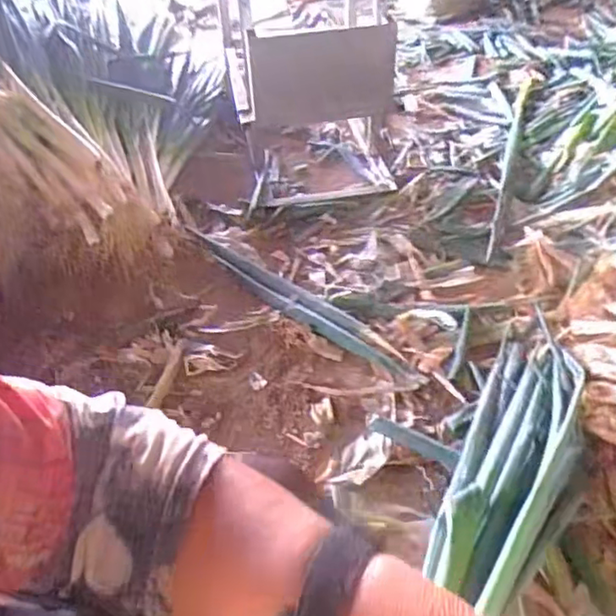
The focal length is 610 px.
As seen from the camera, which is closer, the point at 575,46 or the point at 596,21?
the point at 575,46

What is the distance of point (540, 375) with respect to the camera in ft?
3.040

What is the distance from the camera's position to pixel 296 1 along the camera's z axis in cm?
227.0

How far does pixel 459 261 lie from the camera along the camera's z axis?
3.932 feet

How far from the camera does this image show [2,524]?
0.817 ft

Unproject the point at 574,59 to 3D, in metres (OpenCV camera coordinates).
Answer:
(0.846, -0.789, 1.927)

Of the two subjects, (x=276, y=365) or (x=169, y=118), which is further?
(x=169, y=118)

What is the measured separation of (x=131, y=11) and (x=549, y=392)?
2.169 m

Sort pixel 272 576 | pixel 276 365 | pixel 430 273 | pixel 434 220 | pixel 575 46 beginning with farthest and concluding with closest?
pixel 575 46 > pixel 434 220 > pixel 430 273 > pixel 276 365 > pixel 272 576

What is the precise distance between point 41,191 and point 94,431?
2.941 feet

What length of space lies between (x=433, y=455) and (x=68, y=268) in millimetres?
699

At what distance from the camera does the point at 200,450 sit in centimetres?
29.3

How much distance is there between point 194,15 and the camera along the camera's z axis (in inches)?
84.25

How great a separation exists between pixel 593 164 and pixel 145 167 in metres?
0.959

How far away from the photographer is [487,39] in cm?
205.5

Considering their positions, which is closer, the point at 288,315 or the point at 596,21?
the point at 288,315

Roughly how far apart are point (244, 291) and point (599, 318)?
61.2 centimetres

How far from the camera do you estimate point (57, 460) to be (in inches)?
10.46

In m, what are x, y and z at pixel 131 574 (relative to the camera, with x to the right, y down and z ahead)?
(-0.079, 0.119, 0.271)

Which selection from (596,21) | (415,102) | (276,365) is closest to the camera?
(276,365)

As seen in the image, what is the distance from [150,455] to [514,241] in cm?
106.9

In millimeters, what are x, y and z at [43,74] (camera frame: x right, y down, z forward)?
(-551, -485, 1263)

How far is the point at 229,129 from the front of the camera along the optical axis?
1.570 metres
